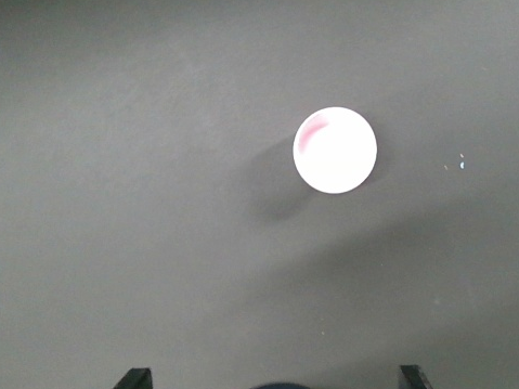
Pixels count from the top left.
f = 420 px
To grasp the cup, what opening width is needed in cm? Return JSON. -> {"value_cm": 7.7}
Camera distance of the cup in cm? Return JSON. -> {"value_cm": 40.8}
